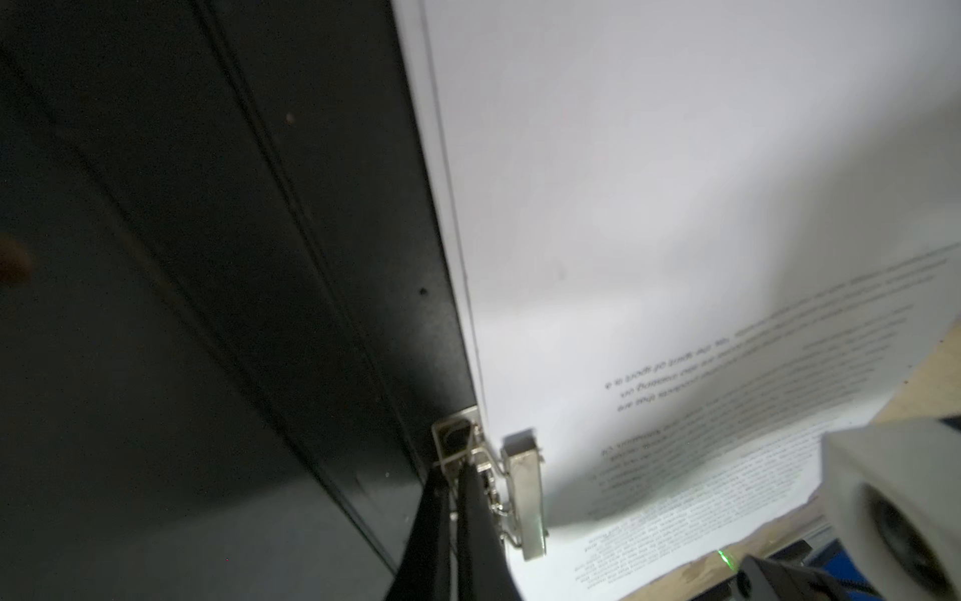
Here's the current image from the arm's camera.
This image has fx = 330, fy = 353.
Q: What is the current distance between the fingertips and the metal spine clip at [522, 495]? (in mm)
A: 25 millimetres.
